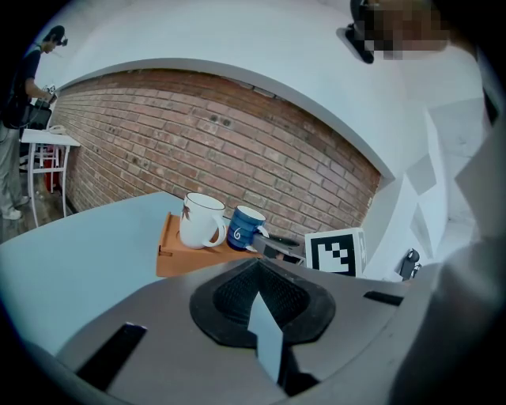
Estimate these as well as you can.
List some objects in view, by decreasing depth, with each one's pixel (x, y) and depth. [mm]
blue mug: [245, 221]; 235 mm
white mug: [202, 213]; 179 mm
orange wooden tray: [173, 258]; 169 mm

